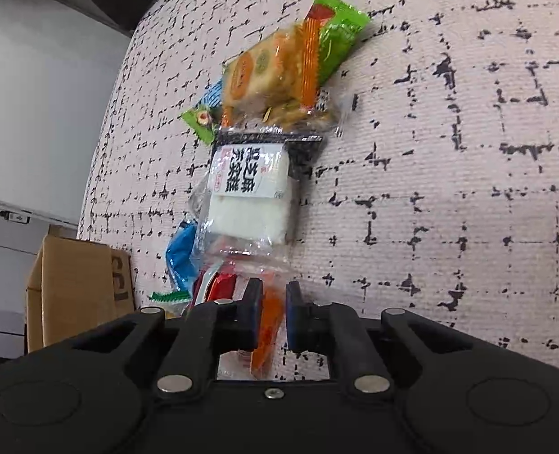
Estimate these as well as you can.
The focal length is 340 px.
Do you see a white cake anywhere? yes
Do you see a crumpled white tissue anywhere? no
